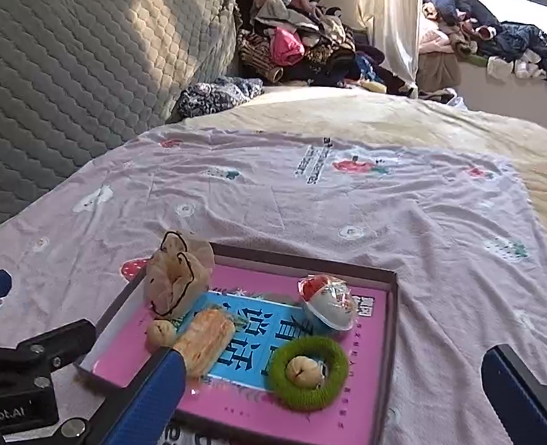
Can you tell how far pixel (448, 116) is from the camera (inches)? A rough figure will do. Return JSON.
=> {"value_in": 47}
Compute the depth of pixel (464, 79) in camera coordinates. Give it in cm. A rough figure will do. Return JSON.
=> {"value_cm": 225}
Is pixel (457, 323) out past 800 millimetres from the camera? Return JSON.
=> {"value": false}
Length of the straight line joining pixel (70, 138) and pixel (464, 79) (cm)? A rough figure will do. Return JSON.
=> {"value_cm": 254}
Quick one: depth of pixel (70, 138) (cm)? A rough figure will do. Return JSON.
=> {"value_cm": 83}
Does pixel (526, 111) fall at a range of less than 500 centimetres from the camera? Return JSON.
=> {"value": true}
